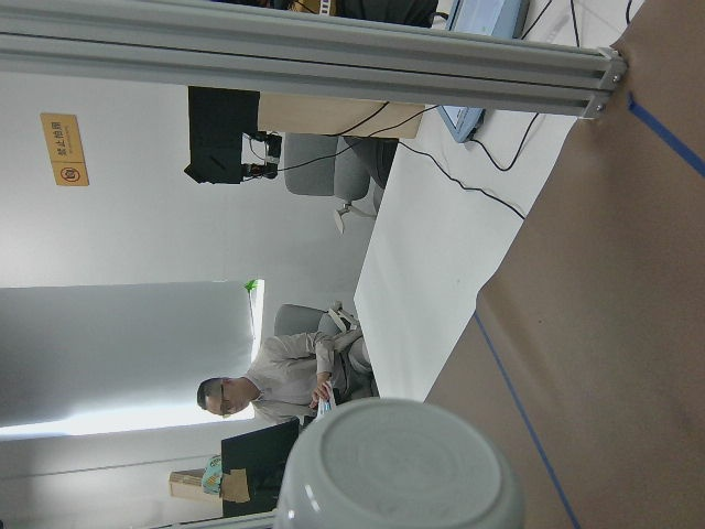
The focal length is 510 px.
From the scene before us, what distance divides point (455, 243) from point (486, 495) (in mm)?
997

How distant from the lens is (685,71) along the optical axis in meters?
0.454

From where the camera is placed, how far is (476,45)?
460 millimetres

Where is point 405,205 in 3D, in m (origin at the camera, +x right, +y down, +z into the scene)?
(0.139, -0.153, 1.356)

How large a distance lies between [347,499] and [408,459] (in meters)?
0.016

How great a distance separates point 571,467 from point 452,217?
60.7 cm

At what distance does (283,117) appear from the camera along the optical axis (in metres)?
1.177

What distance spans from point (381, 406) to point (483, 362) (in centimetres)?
70.2

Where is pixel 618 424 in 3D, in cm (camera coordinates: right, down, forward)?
(28.1, 17.2, 54.0)

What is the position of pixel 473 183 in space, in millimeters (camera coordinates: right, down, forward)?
(239, -159, 1020)

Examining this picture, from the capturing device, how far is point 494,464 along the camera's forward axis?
0.423 ft

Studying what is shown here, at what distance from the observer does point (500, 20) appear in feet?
2.827

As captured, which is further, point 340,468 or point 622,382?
point 622,382

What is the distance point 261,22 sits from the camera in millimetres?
403

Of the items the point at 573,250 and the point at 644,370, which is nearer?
the point at 644,370

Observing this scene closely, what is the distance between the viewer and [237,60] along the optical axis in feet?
1.365

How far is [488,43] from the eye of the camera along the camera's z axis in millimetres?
469

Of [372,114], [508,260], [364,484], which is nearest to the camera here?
[364,484]

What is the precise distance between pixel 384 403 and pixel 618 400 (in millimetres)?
498

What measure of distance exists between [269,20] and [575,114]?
13.09 inches

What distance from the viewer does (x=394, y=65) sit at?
0.454m

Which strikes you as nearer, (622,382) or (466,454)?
(466,454)

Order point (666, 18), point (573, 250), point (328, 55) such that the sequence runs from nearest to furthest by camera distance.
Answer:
point (328, 55), point (666, 18), point (573, 250)
